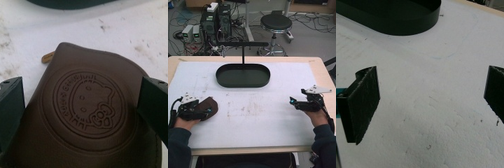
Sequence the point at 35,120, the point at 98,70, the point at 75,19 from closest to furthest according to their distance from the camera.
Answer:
the point at 35,120 < the point at 98,70 < the point at 75,19

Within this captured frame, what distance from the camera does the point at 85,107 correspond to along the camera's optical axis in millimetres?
92

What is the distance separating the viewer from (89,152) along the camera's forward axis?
8.0 centimetres

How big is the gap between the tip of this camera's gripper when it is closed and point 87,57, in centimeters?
2.9

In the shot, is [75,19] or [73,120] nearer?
[73,120]

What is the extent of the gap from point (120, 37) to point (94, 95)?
0.118m

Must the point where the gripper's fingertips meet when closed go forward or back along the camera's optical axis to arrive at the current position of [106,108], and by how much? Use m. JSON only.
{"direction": "back", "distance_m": 0.019}

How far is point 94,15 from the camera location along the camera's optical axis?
8.24 inches

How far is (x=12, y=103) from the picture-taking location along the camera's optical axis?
77mm

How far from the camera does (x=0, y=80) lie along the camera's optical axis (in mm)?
127

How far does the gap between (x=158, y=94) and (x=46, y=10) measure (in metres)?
0.178

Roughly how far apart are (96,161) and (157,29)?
0.647 feet

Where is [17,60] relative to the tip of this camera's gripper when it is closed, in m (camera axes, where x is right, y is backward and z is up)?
(-0.062, -0.029, 0.030)

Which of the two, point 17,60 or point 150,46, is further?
point 150,46

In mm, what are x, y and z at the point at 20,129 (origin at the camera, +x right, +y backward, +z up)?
(-36, -84, -26)

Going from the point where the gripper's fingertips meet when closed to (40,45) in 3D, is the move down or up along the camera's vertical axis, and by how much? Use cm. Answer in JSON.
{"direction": "up", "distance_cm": 4.8}

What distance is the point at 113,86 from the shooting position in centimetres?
10.4

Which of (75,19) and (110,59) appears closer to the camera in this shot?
(110,59)

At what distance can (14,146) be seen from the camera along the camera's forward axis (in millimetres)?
79

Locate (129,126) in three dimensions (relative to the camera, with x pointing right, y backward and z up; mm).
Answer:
(27, -92, -25)

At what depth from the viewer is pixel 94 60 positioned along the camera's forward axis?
0.118 metres

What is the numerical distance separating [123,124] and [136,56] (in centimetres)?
10.5

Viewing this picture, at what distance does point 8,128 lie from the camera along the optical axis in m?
0.071

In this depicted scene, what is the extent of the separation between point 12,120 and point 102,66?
7.1cm

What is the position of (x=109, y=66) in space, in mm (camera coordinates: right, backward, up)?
(19, -117, 13)

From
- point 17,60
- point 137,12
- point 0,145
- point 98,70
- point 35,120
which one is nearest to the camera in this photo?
point 0,145
